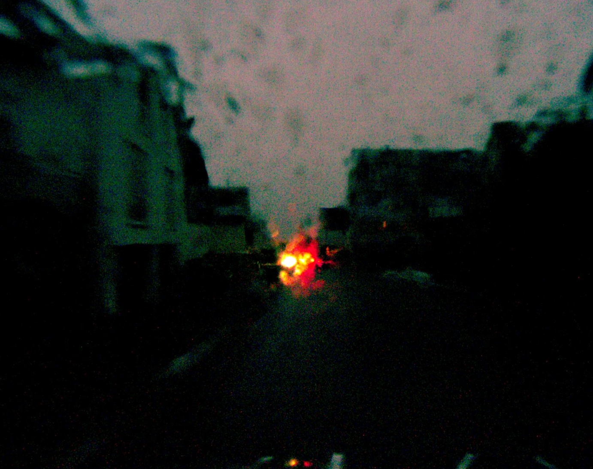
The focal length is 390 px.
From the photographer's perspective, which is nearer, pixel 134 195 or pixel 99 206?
pixel 99 206

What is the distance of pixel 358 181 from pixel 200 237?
22801mm

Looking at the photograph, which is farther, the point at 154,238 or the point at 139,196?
the point at 154,238

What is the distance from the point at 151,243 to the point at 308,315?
575 centimetres

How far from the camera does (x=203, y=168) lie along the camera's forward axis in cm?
2606

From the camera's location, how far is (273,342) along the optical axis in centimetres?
783

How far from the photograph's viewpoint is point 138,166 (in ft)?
40.6

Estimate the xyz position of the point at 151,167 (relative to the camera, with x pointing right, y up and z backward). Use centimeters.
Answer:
(-461, 211, -1322)

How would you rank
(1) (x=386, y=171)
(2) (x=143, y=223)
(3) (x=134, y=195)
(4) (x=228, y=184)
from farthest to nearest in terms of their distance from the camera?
(4) (x=228, y=184) > (1) (x=386, y=171) > (2) (x=143, y=223) > (3) (x=134, y=195)

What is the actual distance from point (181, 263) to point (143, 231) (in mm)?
5179

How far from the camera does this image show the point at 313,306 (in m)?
12.7

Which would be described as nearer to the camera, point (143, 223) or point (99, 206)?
point (99, 206)

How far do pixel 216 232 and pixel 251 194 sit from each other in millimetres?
7527

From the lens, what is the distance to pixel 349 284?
2122 centimetres

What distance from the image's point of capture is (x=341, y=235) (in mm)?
70792

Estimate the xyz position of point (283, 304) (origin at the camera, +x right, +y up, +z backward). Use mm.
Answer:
(-459, -2456, -13747)

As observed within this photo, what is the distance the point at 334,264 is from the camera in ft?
133

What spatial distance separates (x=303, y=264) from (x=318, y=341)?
47.9 metres

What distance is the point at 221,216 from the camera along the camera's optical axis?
159 ft

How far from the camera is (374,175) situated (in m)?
44.1

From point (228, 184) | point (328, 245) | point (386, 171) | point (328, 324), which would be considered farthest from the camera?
point (328, 245)

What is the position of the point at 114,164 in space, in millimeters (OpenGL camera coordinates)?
(-4441, 1701, -10284)

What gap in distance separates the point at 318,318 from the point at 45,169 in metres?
7.16
